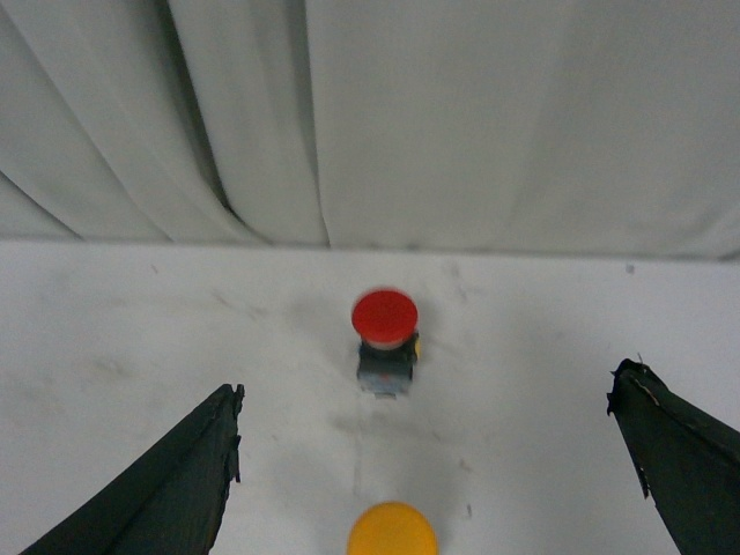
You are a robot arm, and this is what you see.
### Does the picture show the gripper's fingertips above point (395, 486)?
Yes.

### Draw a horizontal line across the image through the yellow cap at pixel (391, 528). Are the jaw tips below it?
No.

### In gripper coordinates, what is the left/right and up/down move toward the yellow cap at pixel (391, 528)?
It's 0.1 cm right and 11.9 cm down.

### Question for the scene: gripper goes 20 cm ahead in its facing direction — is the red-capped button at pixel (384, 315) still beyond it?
no

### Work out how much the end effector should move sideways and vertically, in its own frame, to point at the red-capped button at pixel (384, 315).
Shift 0.1 cm left and 7.9 cm down.

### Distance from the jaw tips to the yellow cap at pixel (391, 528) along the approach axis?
I'd say 4.1 cm.

